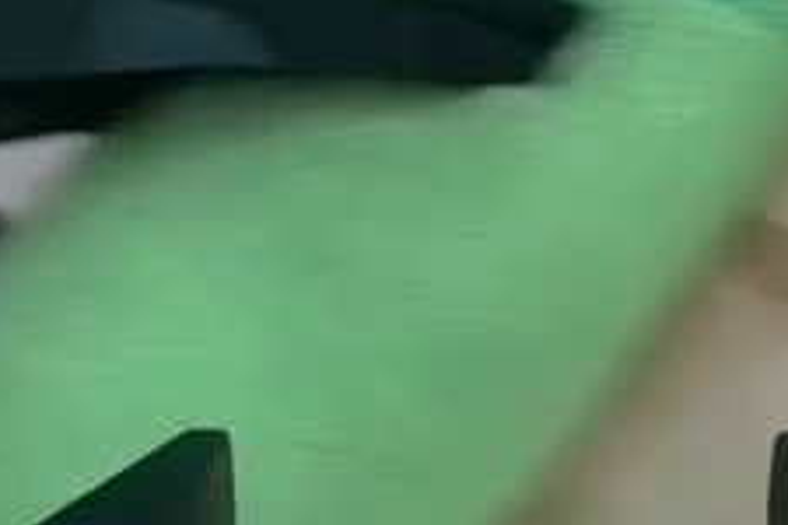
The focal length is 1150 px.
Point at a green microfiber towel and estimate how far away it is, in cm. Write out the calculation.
Position in the image: (355, 271)
Opposite edges: (159, 115), (561, 452)
Size in the image = sqrt((561 - 159)^2 + (452 - 115)^2) = 525 px
Actual size ≈ 6.5 cm
Distance from the camera = focal length * actual size / size in the image = 1150 * 6.5 / 525 = 14.2 cm
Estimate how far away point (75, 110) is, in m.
0.157
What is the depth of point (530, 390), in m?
0.131
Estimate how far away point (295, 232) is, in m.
0.134
